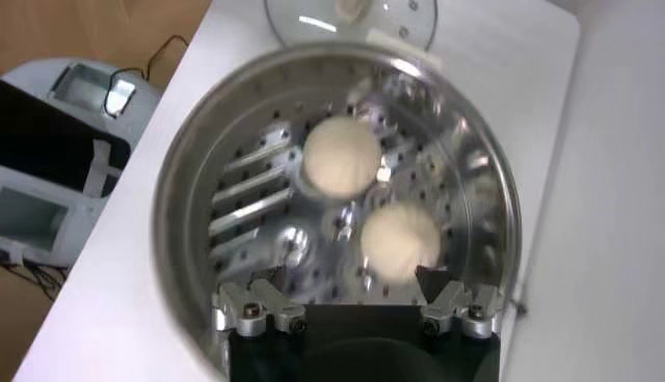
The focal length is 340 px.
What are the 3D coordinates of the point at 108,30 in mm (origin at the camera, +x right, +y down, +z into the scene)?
(-832, -591, 1230)

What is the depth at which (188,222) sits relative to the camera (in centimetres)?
30.5

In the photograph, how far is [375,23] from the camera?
54.8 centimetres

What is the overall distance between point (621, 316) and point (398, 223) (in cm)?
28.6

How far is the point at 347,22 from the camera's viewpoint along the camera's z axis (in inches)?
21.28

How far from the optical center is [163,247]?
0.249 metres

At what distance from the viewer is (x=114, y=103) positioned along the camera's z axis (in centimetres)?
98.2

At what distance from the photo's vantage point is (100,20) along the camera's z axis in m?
1.232

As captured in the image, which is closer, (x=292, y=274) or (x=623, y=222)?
(x=292, y=274)

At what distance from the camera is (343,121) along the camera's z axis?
0.321 metres

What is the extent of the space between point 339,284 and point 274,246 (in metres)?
0.073

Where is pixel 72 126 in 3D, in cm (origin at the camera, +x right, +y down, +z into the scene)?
(-63.8, -16.0, 81.4)

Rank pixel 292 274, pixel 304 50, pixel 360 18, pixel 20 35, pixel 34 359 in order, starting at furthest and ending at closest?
pixel 20 35 → pixel 360 18 → pixel 34 359 → pixel 292 274 → pixel 304 50

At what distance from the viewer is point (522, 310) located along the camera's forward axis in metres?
0.506

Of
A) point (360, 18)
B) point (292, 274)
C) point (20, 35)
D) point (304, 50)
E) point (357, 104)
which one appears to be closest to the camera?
point (304, 50)

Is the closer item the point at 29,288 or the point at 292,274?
the point at 292,274

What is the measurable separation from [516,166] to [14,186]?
3.812 ft

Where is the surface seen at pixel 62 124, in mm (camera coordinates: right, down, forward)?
(-645, -162, 795)

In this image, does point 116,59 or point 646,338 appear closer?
point 646,338

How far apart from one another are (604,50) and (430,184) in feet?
1.532

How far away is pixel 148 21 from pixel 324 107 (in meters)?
1.260

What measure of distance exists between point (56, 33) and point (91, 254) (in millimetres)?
1211

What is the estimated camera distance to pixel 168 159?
256 millimetres
